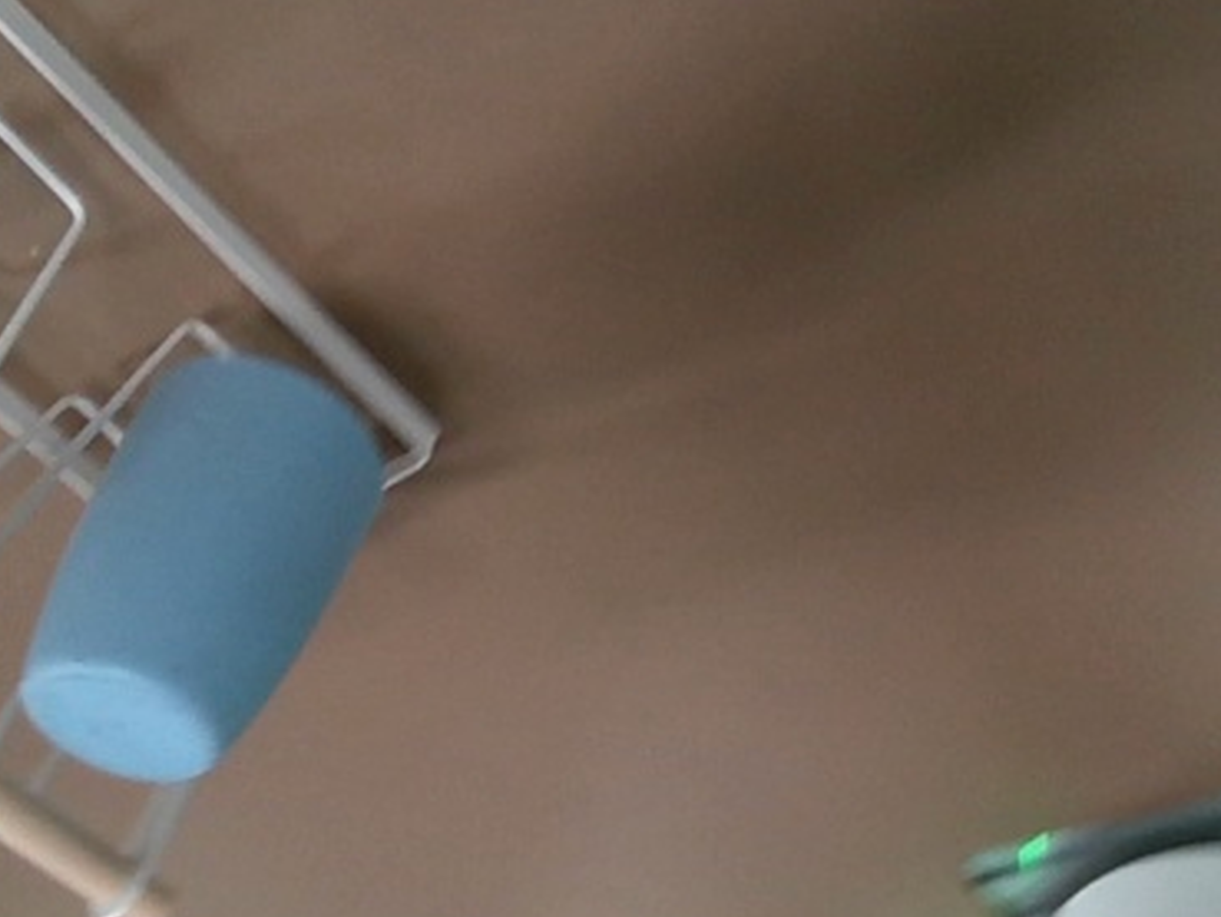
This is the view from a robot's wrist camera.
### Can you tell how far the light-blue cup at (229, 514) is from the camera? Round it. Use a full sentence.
Measured from the camera, the light-blue cup at (229, 514) is 34 centimetres away.

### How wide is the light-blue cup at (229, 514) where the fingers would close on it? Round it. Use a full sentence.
The true width of the light-blue cup at (229, 514) is 7 centimetres.

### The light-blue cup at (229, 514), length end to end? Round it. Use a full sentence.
The physical length of the light-blue cup at (229, 514) comes to roughly 12 centimetres.

